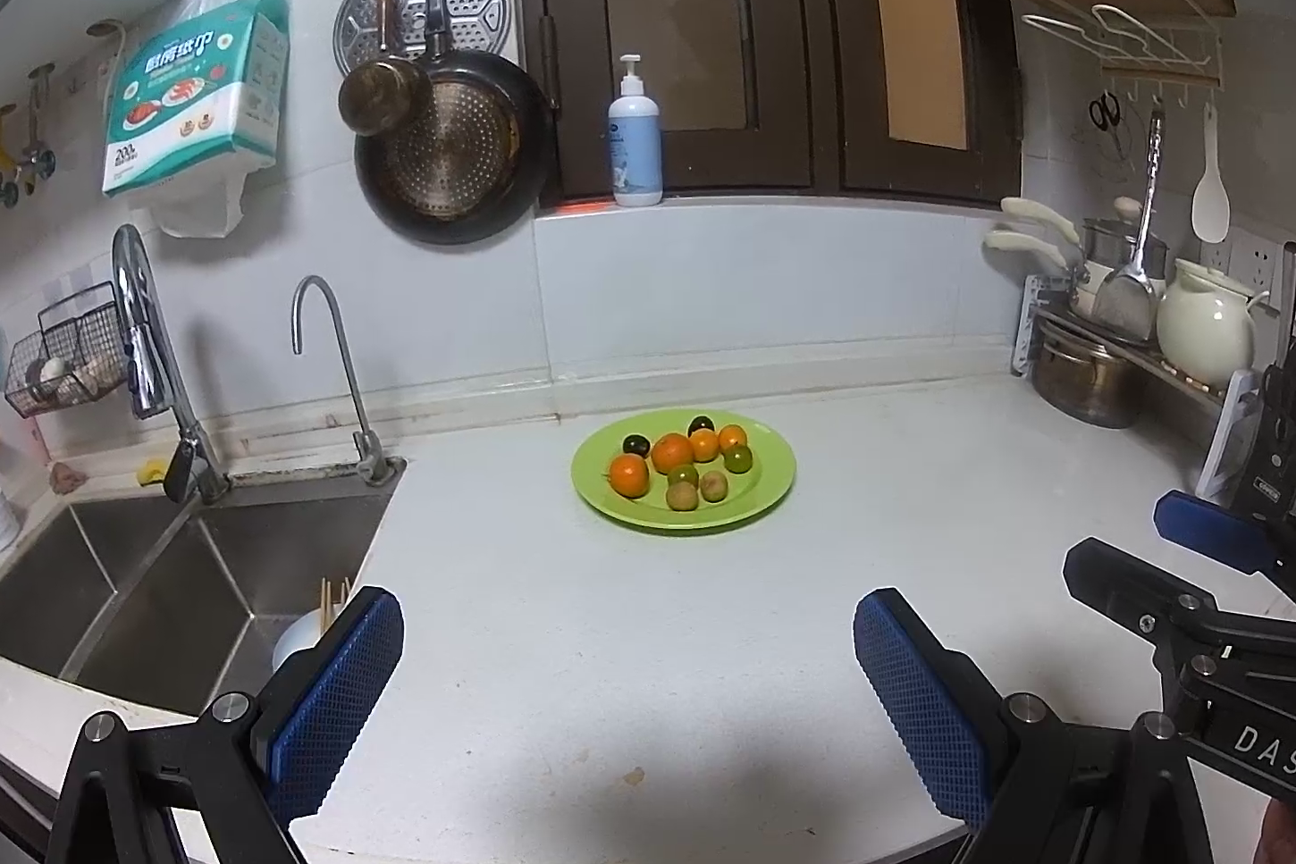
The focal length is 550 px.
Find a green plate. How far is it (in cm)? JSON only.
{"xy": [765, 496], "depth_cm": 47.4}
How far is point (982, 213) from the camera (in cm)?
63.8
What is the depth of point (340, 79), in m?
0.469
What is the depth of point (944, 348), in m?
0.694
